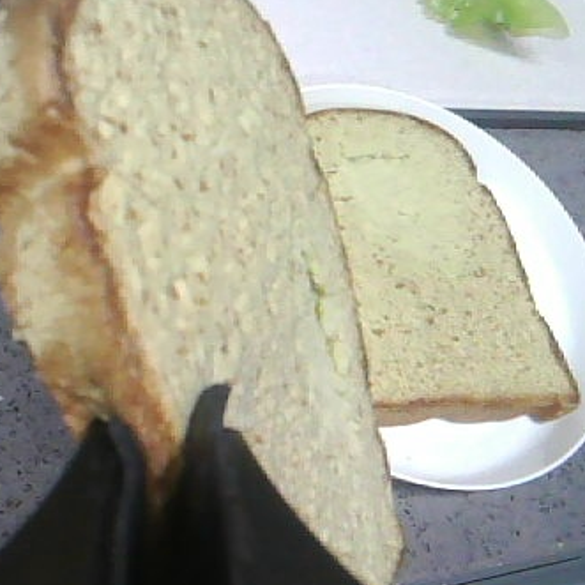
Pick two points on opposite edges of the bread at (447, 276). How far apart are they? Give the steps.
True span ≈ 13.1 cm
Edge pixels: (410, 118), (481, 419)
Span in pixels = √((481 − 410)² + (419 − 118)²) = 309 px
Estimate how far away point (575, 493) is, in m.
0.34
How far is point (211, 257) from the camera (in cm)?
13.6
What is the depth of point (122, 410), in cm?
11.4
